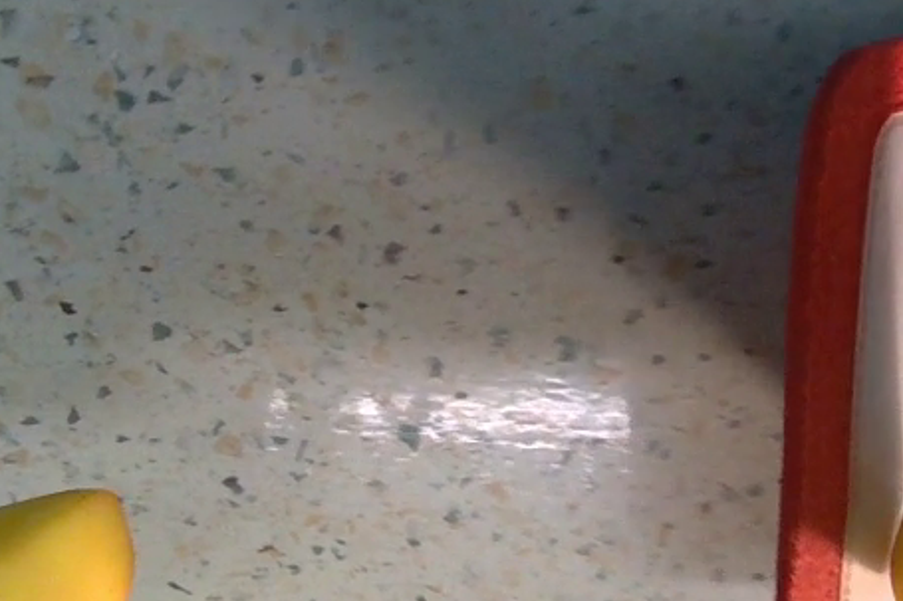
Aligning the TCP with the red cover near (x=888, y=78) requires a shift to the right.
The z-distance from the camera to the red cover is 98 mm.
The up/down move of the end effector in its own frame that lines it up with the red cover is 48 mm up.
